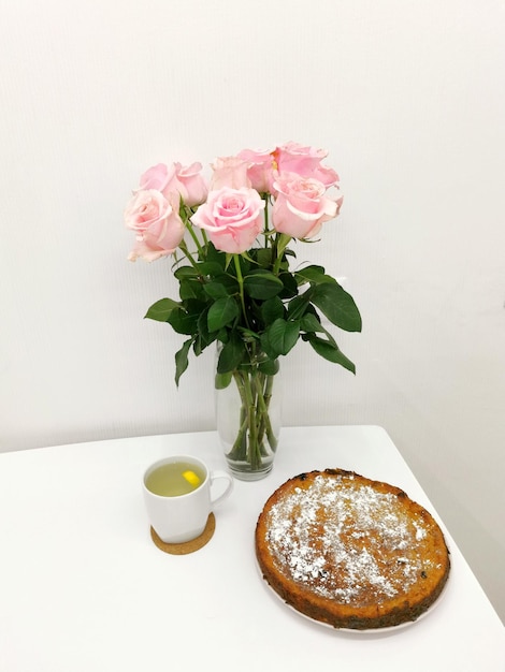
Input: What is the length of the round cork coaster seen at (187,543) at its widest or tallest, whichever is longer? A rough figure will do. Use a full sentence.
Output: Measured end to end, the round cork coaster seen at (187,543) is approximately 0.08 meters.
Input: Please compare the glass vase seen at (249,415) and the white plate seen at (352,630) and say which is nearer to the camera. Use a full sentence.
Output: Between the glass vase seen at (249,415) and the white plate seen at (352,630), the one that comes first in depth is the white plate.
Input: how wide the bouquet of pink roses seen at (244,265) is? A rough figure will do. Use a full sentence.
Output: The bouquet of pink roses seen at (244,265) has a width of 0.38 meters.
